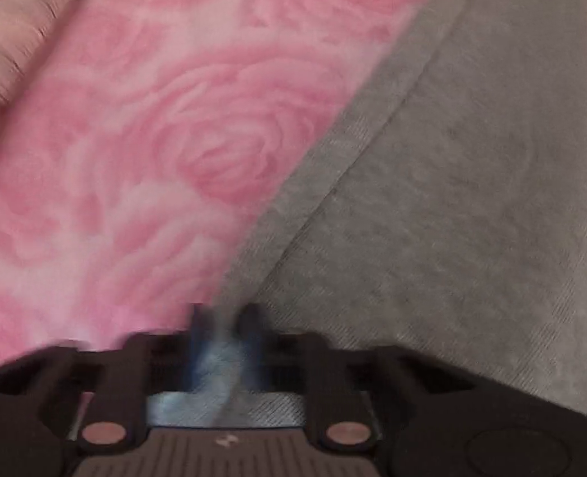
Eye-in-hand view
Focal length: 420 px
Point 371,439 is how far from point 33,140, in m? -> Approximately 0.239 meters
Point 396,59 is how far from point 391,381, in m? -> Approximately 0.136 meters
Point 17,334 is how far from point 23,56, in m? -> Approximately 0.195 meters
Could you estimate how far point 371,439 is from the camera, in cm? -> Approximately 6.3 centimeters
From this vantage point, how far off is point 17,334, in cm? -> Approximately 16.6 centimeters
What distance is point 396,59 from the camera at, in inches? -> Approximately 6.5 inches
